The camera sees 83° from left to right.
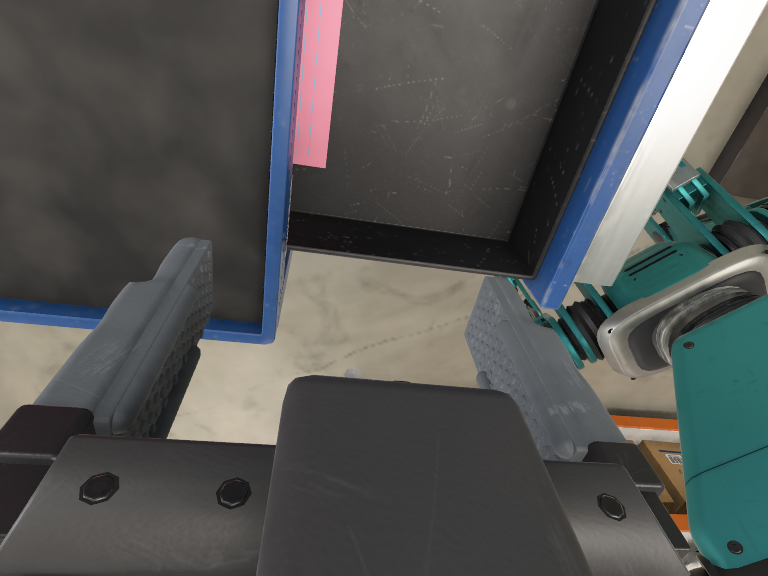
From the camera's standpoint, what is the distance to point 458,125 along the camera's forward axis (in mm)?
320

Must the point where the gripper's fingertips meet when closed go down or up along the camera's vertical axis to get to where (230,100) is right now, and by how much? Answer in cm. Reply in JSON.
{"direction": "up", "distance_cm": 8.8}

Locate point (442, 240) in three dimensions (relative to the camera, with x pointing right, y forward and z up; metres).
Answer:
(0.048, 0.353, 0.039)

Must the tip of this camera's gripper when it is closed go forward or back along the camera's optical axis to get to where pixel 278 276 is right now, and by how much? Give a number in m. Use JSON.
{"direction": "forward", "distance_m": 0.084}

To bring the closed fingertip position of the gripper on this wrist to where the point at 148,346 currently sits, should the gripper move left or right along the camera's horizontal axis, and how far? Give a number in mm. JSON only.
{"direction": "left", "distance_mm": 40}

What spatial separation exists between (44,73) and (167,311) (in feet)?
0.52

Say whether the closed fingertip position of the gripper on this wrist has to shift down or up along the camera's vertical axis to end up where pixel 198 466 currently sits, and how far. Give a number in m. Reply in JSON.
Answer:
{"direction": "down", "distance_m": 0.025}

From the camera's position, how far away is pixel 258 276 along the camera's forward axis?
25.2cm

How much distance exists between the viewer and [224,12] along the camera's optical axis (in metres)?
0.18

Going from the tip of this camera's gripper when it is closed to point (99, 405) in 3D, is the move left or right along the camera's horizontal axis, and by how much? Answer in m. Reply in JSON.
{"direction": "left", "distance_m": 0.042}

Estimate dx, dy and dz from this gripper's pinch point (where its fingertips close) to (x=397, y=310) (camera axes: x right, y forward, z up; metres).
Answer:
(0.058, 1.306, -0.075)

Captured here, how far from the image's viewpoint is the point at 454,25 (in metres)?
0.28

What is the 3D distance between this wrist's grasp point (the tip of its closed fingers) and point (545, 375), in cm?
7.3

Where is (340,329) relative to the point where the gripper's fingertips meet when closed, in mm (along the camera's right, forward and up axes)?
(-137, 1330, -141)

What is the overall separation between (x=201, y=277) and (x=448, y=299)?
53.30 inches

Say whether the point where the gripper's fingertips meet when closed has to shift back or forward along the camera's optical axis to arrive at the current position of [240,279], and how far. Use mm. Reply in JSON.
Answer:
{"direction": "forward", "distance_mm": 94}

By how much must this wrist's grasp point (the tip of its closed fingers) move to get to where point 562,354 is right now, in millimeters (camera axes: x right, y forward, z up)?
(64, -34, -18)

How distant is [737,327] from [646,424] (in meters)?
1.55

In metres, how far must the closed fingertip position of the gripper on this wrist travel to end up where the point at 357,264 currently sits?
1.20

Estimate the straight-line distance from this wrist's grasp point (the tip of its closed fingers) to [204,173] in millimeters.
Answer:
114
